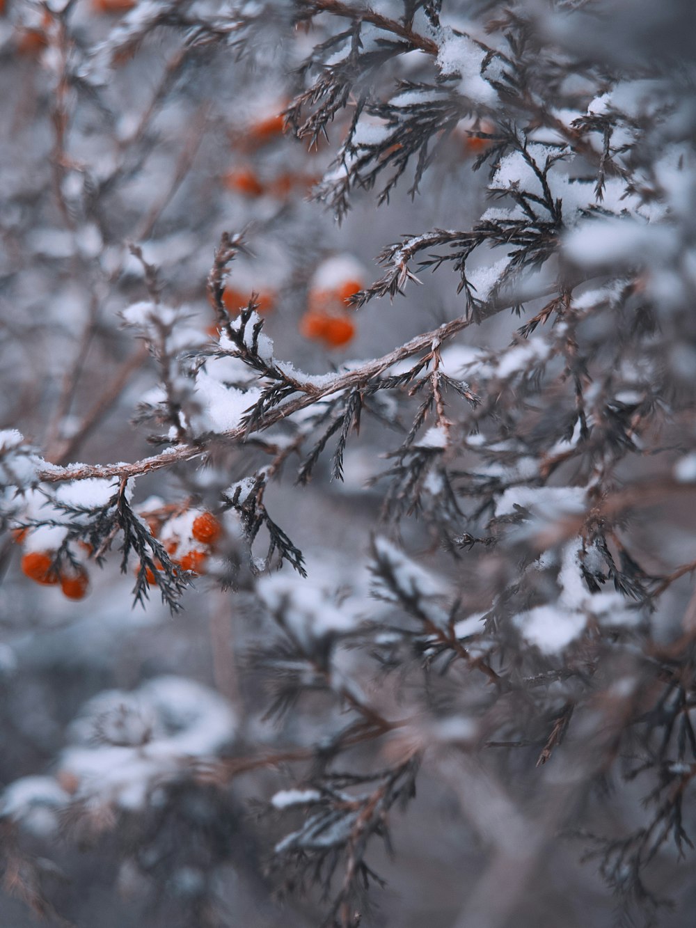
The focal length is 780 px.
**Check: the cluster of orange berries at (249, 172) nearer than 50cm to camera?
A: Yes
B: No**
A

**So is point (632, 348) further from the camera than 22cm, would you say?
A: Yes
B: No**
B

**Of point (33, 748) and point (232, 391), which sits deeper in the scene?
A: point (33, 748)
B: point (232, 391)**
A

**Report the point-to-point distance between the cluster of orange berries at (249, 172) and point (33, 748).
A: 22cm
B: 43cm
C: 84cm**
A

**Give the 3D distance separating point (278, 5) and point (632, 348).
A: 14cm
B: 3cm
C: 5cm
D: 8cm**
D

